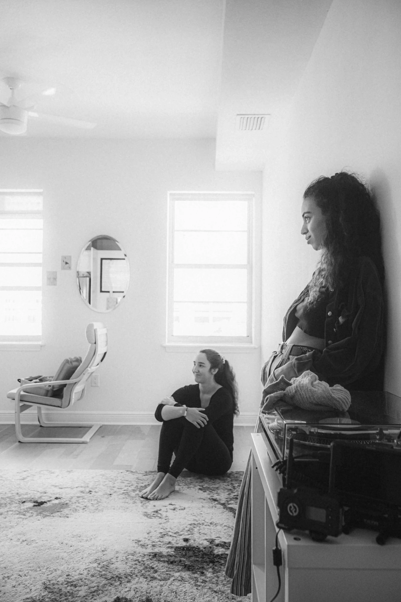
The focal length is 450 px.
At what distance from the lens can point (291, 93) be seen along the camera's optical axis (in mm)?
3070

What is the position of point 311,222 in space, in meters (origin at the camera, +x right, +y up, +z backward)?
(0.44, 0.31, -1.76)

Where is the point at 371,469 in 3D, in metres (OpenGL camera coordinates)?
(0.29, -0.29, -0.76)

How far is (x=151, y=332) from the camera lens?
15.3 ft

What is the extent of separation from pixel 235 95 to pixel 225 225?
1.84 m

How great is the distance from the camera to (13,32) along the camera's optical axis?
114 inches

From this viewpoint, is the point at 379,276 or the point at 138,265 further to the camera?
the point at 138,265

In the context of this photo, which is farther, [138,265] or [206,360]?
[138,265]

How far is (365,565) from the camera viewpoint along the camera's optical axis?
0.72m

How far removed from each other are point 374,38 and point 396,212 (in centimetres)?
65

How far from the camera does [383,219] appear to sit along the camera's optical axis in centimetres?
158

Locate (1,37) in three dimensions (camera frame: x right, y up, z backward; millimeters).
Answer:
(-1308, 1727, -2958)

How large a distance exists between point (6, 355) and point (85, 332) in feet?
2.87

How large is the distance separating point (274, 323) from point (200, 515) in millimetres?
1890

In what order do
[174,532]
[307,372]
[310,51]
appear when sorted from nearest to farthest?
[307,372] → [174,532] → [310,51]

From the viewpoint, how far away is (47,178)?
4.72 meters

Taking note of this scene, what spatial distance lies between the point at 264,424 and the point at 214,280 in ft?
11.9

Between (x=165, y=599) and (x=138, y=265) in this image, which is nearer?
(x=165, y=599)

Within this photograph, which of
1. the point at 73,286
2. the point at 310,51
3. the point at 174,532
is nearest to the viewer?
the point at 174,532

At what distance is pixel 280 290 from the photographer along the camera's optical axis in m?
3.56

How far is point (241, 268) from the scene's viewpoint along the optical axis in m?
4.82

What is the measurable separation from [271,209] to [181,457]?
239 centimetres

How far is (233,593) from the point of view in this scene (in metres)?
1.49
